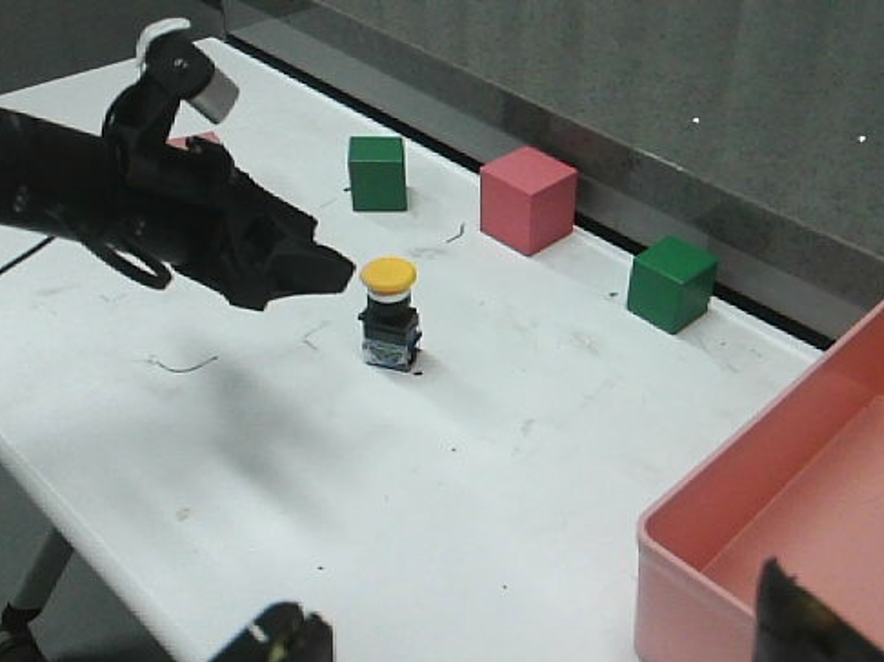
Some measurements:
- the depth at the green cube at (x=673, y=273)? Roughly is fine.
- about 67 centimetres
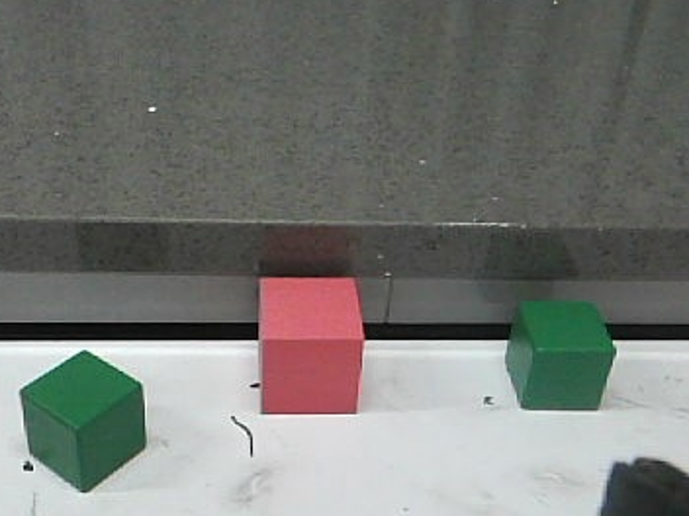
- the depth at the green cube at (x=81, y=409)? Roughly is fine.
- about 51 centimetres
